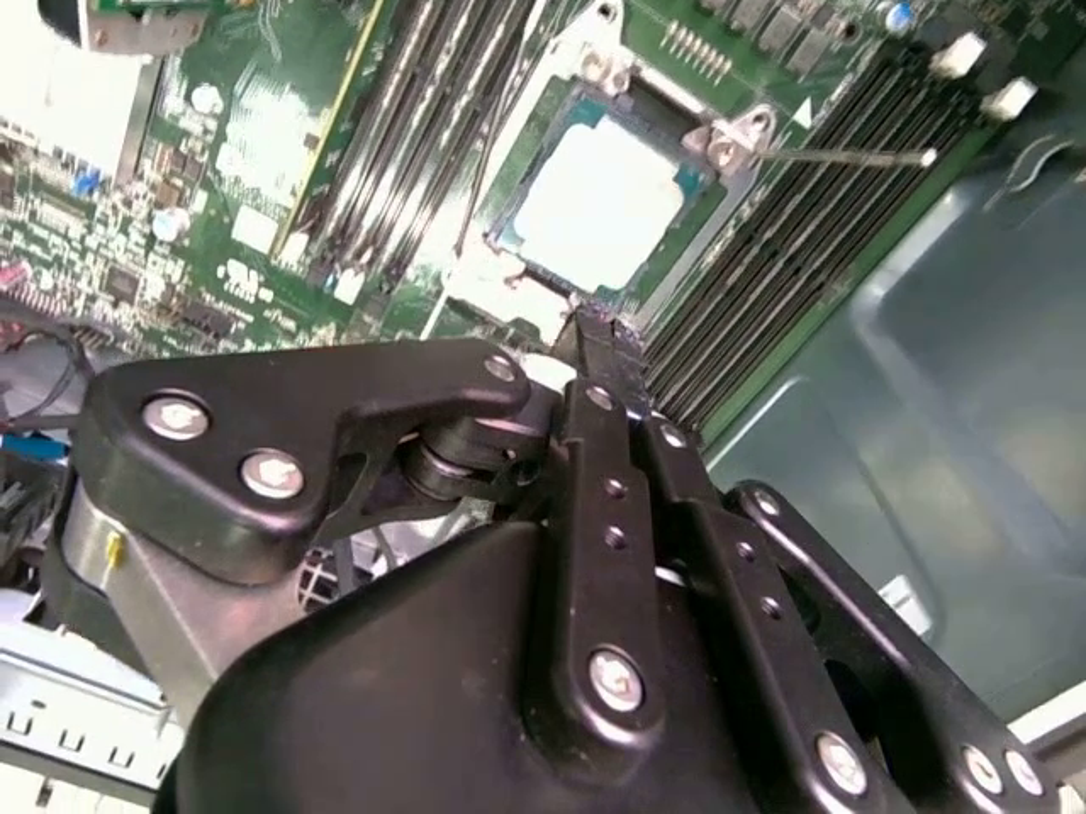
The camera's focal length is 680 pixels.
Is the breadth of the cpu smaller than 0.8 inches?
Nope
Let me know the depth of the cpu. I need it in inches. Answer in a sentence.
From where the picture was taken, the cpu is about 8.3 inches away.
